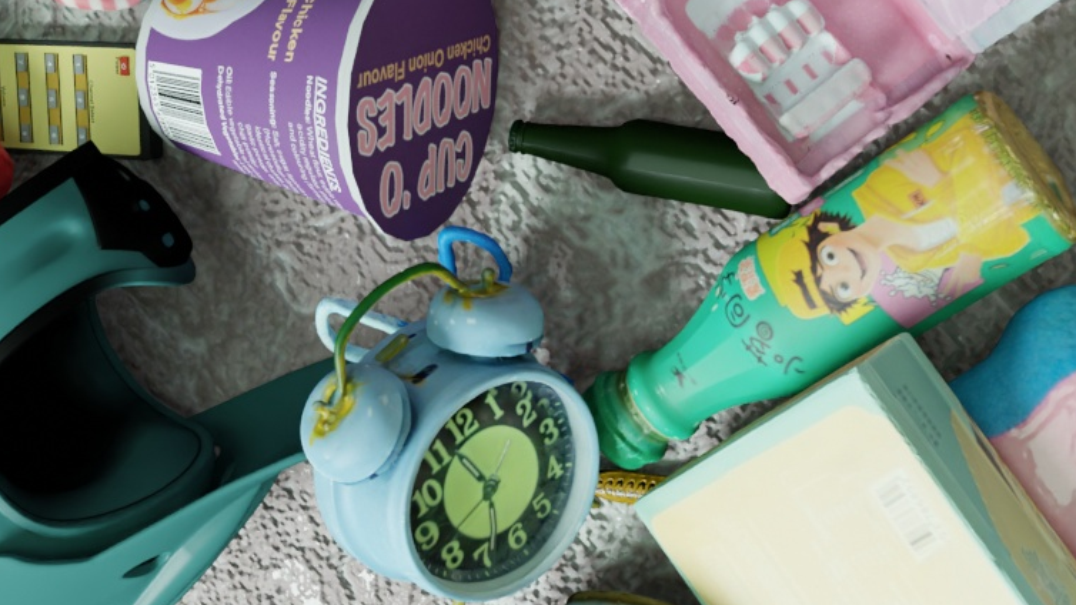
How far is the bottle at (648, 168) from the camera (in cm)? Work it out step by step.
Edge pixels: (508, 147), (779, 195)
Real size: about 11.7 cm
Size in the image = sqrt((779 - 508)^2 + (195 - 147)^2) = 275 px
Focal length: about 1310 px
Distance from the camera = focal length * real size / size in the image = 1310 * 11.7 / 275 = 55.7 cm
